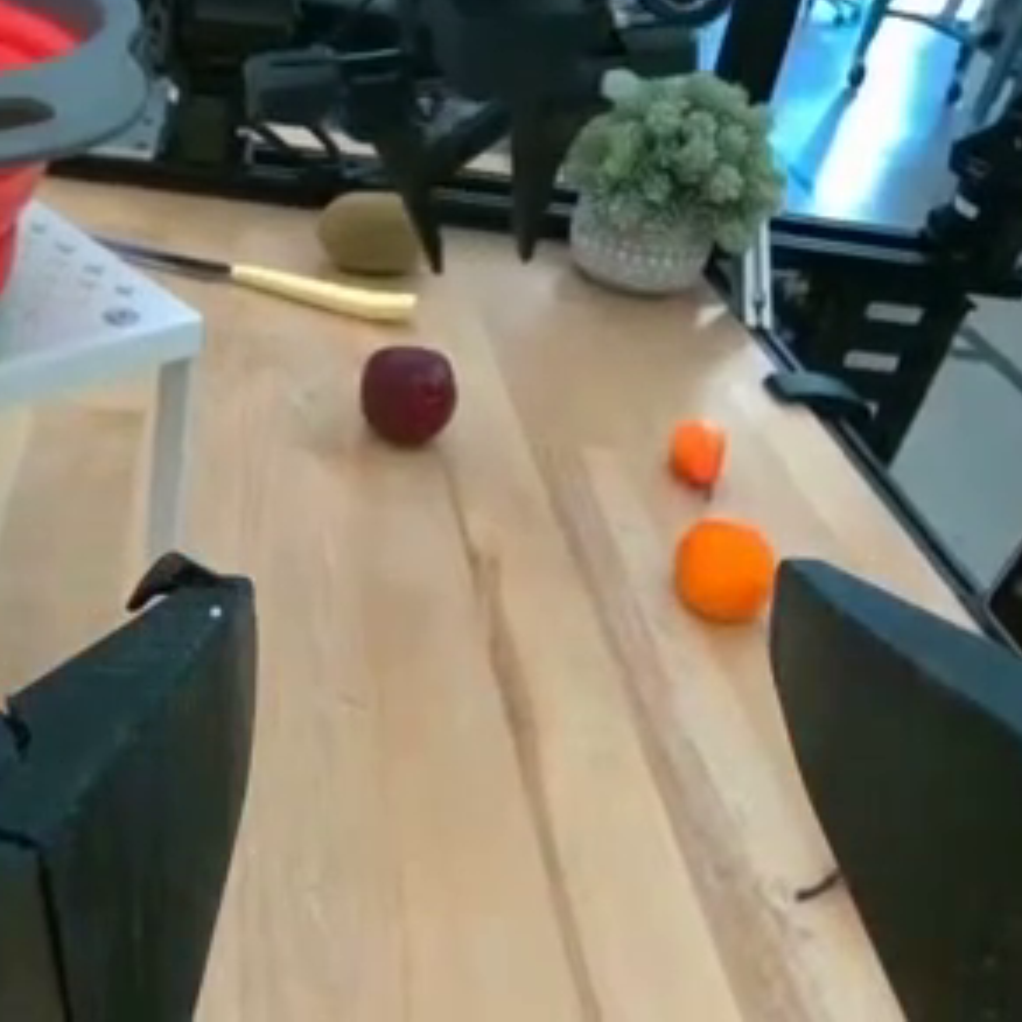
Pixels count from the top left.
Input: To slide the dark red ball at column 407, row 390 toward the orange ball at column 726, row 561, which way should I push it, left or right, from the camera's view?
Output: right
Input: Suppose the image is mirrored top-to-bottom; is the orange ball at column 726, row 561 then positioned higher in it than the dark red ball at column 407, row 390?
Output: yes
Input: From the camera's view, the space between the dark red ball at column 407, row 390 and the orange ball at column 726, row 561 lies on which side of the dark red ball at column 407, row 390, left or right?
Output: right
Input: Tearing strips off a print of this image starting at its top, which of the dark red ball at column 407, row 390 or the orange ball at column 726, row 561 is torn away first?
Output: the dark red ball
